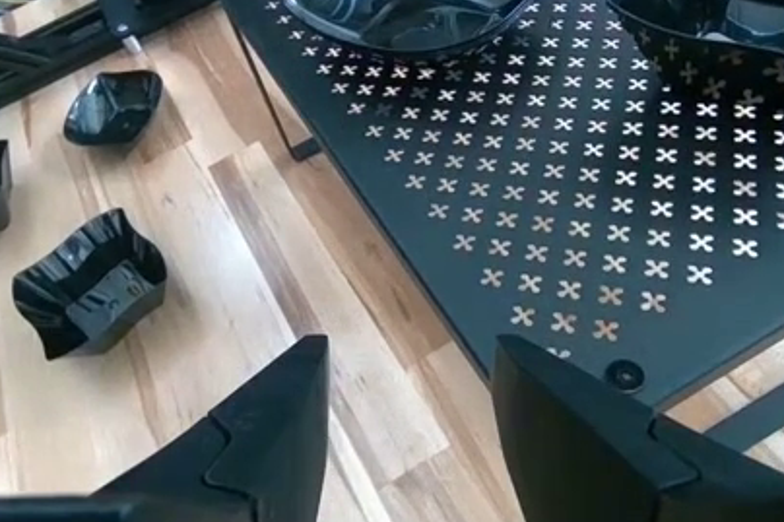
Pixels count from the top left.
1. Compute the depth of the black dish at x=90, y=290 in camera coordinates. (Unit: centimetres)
41.9cm
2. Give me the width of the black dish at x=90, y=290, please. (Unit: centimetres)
8.9cm
